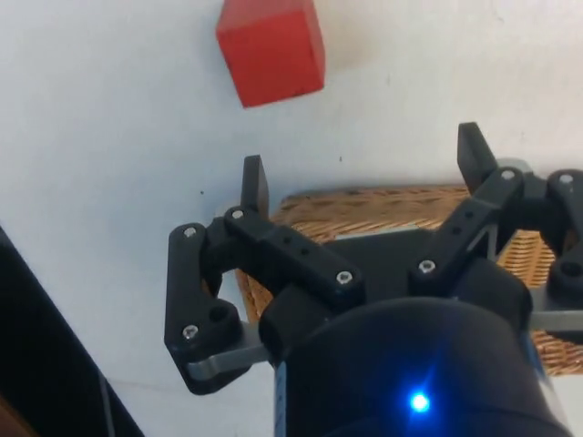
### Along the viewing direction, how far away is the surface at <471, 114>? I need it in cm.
I'd say 37.8 centimeters.

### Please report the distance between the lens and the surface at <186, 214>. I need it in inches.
Approximately 17.9 inches.

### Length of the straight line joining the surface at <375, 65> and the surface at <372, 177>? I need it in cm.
That's roughly 9.0 centimeters.

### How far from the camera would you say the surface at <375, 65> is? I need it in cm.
Estimated at 35.7 centimeters.

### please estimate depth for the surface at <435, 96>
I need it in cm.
Maybe 37.0 centimeters.

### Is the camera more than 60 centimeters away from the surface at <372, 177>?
no

